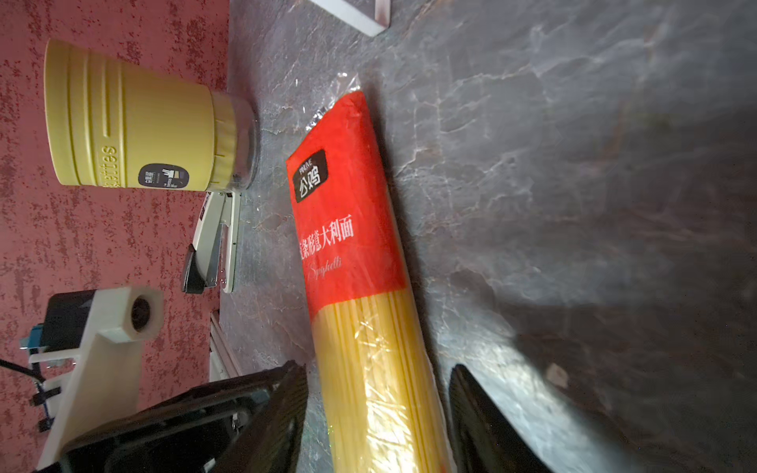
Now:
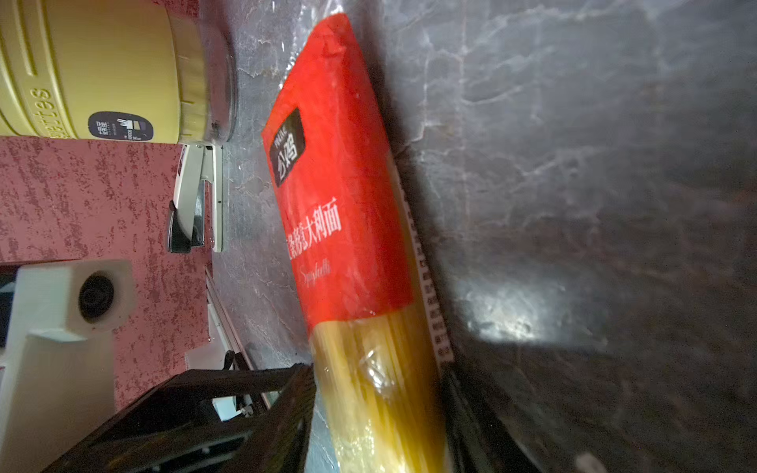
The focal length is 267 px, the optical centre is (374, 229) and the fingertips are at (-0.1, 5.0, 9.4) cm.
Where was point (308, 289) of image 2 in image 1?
[316, 281]
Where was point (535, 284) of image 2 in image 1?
[501, 245]
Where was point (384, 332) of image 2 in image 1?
[382, 304]
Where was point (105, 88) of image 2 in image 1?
[159, 146]
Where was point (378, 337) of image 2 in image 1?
[377, 308]
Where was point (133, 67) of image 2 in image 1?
[181, 129]
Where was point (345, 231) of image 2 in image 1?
[356, 236]
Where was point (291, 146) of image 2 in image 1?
[315, 175]
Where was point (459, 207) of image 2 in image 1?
[444, 203]
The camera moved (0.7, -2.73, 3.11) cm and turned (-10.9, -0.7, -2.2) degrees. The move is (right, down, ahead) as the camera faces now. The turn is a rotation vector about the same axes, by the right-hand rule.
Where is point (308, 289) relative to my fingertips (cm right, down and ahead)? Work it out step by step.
Same point in image 1: (316, 281)
Lens distortion: small
Without the rotation = (316, 281) rotated by (10.9, 0.7, 2.2) degrees = (319, 227)
Shift in y = 227 - 289 = -62 px
Pixels from centre = 227 - 229 = -2 px
Depth = (focal length × move down - pixels from centre × move ahead) / shift = (267 × (-2.73) - (-2) × 3.11) / (-62) = (-728.91 - (-6.22)) / (-62) = -722.69 / (-62) = 11.7 cm
Right of the camera ≈ -2.9 cm
Down from the camera ≈ 2.4 cm
Offset = (right, down, depth) - fingertips = (-2.9, 2.4, 11.7) - (-0.1, 5.0, 9.4) = (-2.8, -2.6, 2.3) cm
Would closing now pinch that exact spot? no
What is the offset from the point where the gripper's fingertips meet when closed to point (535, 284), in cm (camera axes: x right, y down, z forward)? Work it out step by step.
Same point in image 1: (501, 245)
Lens distortion: small
Without the rotation = (501, 245) rotated by (10.9, 0.7, 2.2) degrees = (506, 199)
Shift in y = 199 - 284 = -85 px
Pixels from centre = 199 - 229 = -30 px
Depth = (focal length × move down - pixels from centre × move ahead) / shift = (267 × (-2.73) - (-30) × 3.11) / (-85) = (-728.91 - (-93.3)) / (-85) = -635.61 / (-85) = 7.5 cm
Right of the camera = (x - centre x) × depth / focal length = (535 - 374) × 7.5 / 267 = 4.5 cm
Down from the camera = (y - centre y) × depth / focal length = (284 - 229) × 7.5 / 267 = 1.5 cm
Offset = (right, down, depth) - fingertips = (4.5, 1.5, 7.5) - (-0.1, 5.0, 9.4) = (4.6, -3.5, -1.9) cm
Would closing now pinch that exact spot? no
